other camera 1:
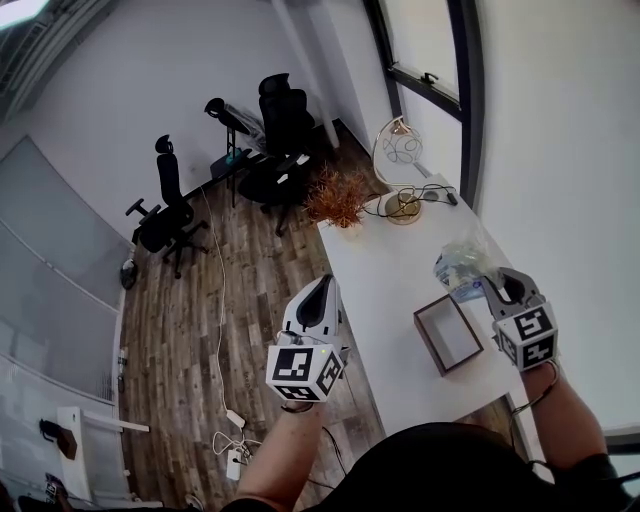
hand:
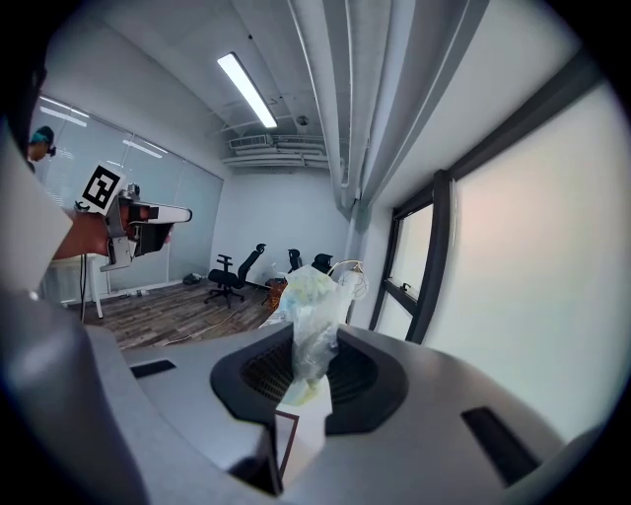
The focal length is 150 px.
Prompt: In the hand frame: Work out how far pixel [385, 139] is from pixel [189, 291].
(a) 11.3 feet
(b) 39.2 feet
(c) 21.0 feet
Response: (a)

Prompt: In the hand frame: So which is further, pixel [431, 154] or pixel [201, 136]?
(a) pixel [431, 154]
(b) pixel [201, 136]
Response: (b)

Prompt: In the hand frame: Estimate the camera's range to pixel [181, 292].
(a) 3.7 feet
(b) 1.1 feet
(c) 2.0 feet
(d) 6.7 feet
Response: (d)

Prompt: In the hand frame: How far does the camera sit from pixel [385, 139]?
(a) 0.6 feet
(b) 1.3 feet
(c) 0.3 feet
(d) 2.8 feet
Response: (d)

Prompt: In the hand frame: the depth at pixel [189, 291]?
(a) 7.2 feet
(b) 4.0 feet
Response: (a)

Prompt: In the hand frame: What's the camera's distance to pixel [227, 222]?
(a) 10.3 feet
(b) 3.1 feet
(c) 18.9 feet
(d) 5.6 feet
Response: (a)

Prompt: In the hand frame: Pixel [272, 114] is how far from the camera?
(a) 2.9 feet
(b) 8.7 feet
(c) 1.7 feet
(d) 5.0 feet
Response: (d)

